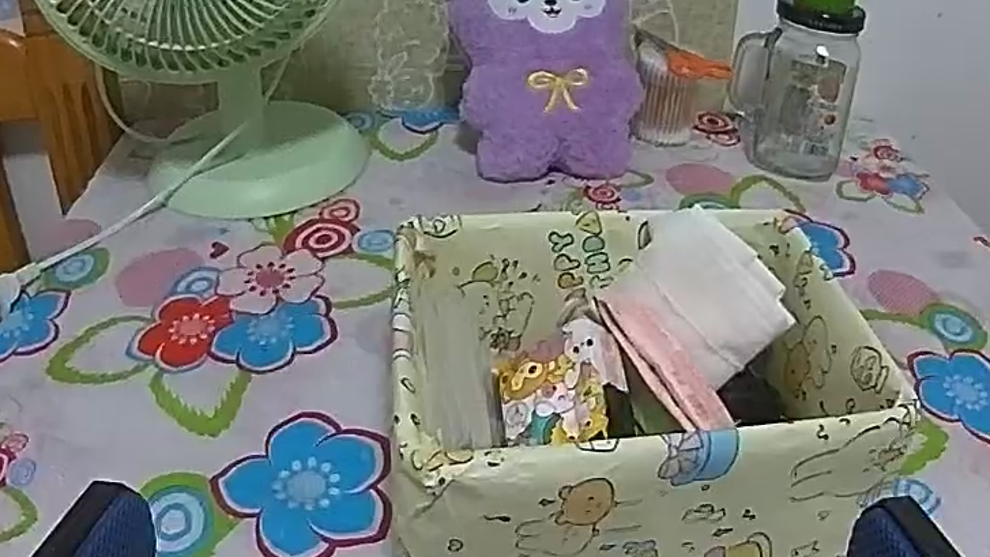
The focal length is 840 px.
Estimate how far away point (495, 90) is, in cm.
61.5
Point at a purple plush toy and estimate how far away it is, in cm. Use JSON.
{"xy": [549, 42], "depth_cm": 60.6}
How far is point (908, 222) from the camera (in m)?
0.600
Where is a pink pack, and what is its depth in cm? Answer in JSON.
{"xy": [665, 356], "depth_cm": 34.0}
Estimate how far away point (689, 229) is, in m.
0.370
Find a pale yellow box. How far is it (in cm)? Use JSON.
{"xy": [624, 526], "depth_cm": 28.6}
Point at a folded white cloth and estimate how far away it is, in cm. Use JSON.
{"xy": [712, 288], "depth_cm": 36.3}
